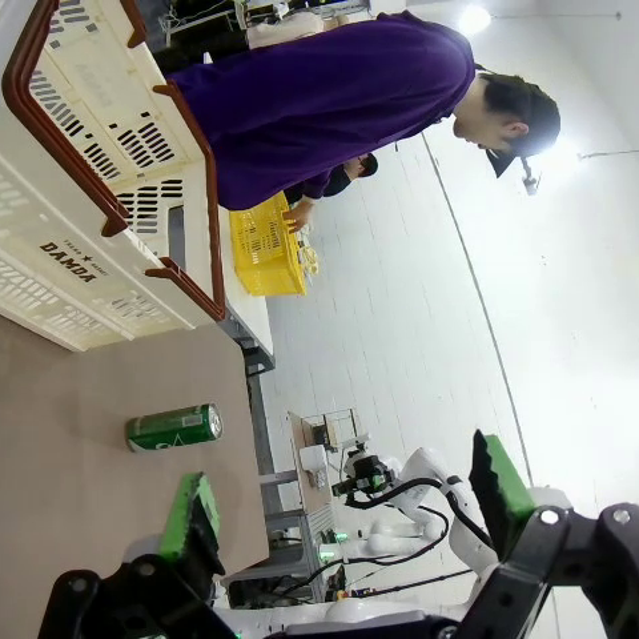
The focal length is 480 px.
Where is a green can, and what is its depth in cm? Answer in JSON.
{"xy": [196, 425], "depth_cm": 62.6}
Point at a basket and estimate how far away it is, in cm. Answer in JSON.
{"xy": [269, 269], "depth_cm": 156.1}
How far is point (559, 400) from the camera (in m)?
3.825
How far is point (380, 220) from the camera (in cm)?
465.1
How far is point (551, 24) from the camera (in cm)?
468.5
